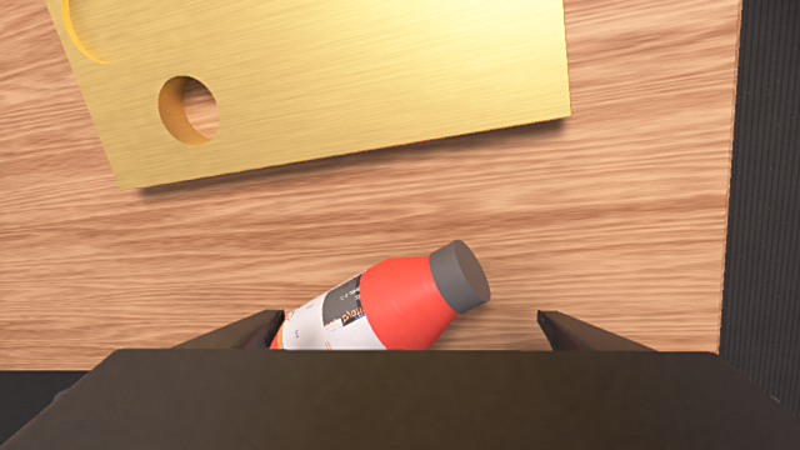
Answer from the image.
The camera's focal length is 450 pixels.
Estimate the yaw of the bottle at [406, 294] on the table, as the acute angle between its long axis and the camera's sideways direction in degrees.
35
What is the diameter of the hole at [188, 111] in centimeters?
3.1
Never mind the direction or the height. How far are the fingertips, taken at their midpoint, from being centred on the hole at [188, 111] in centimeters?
13.0
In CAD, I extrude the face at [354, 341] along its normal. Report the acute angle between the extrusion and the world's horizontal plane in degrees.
82
